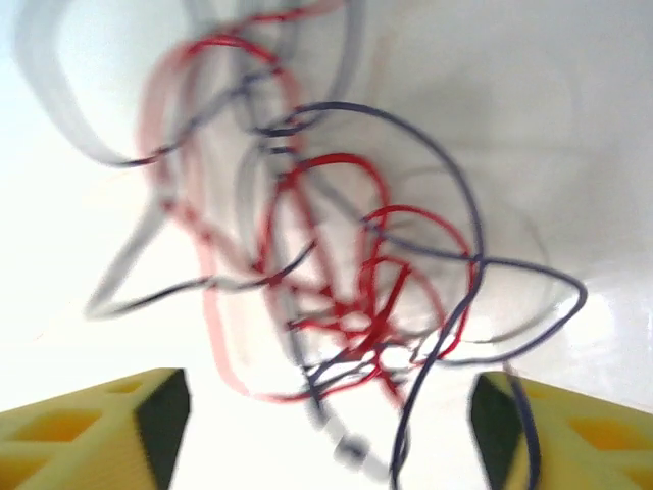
Prompt: I want the one farther from the camera, the spot at (422,120) or the spot at (104,177). Format: JSON
Response: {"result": "spot at (104,177)"}

Prompt: How far is the spot at (544,134) located from the spot at (422,120) (metres)? Format: JSON
Response: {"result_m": 0.033}

Prompt: which of the spot at (55,218) and the spot at (544,134) does the camera see from farther away
Format: JSON
Response: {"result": "spot at (55,218)"}

